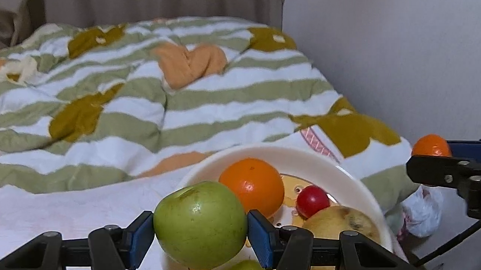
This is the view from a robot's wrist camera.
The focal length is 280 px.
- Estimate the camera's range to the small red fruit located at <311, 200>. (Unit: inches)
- It's 9.2 in away.
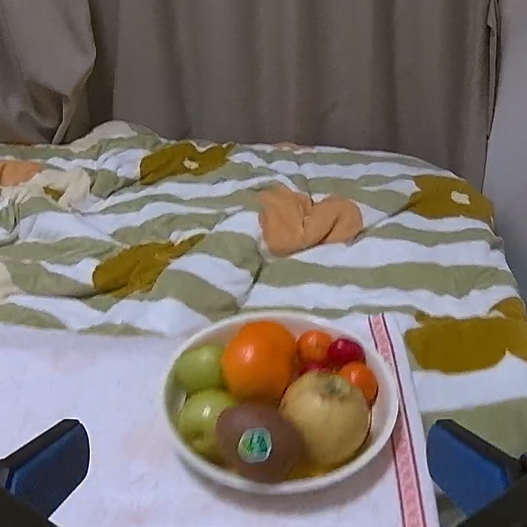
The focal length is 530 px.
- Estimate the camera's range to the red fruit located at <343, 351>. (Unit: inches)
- It's 18.1 in away.
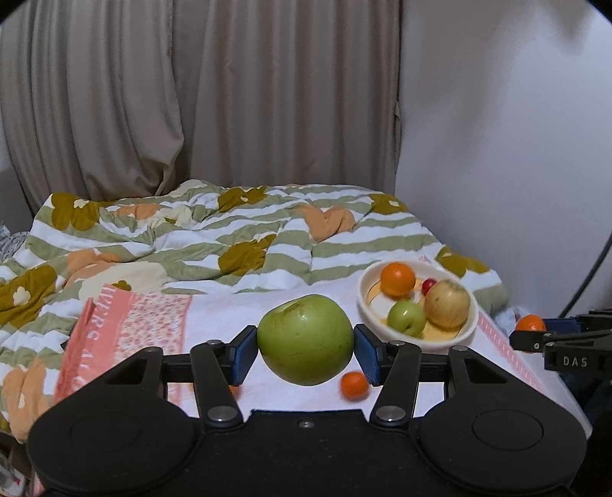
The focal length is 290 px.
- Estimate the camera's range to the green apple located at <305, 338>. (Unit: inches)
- It's 5.0 in away.
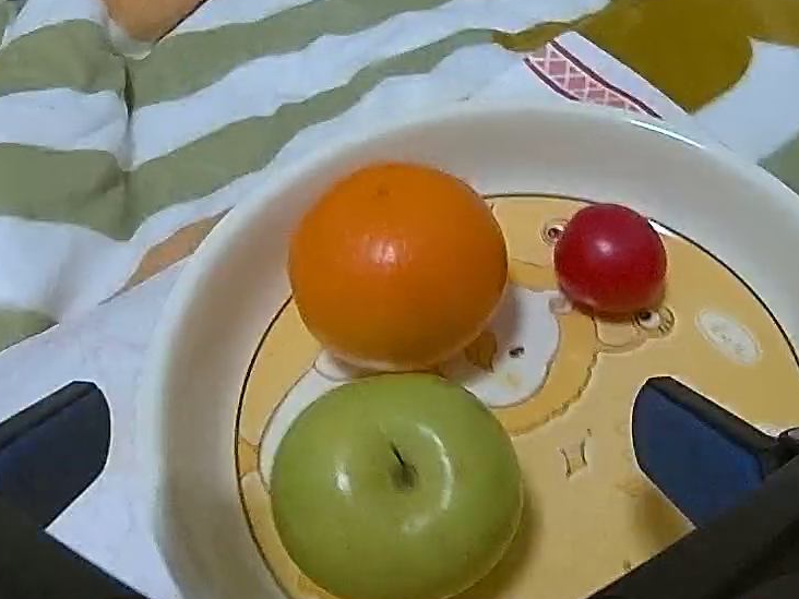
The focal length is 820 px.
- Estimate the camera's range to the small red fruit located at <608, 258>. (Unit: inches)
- It's 8.7 in away.
